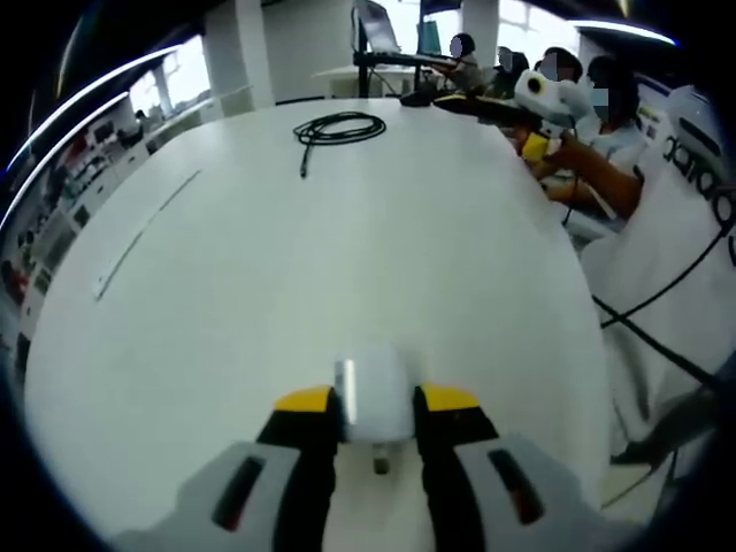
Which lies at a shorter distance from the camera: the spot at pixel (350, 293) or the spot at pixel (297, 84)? The spot at pixel (350, 293)
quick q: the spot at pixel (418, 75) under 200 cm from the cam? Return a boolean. True
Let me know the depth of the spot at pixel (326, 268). 18.2 cm
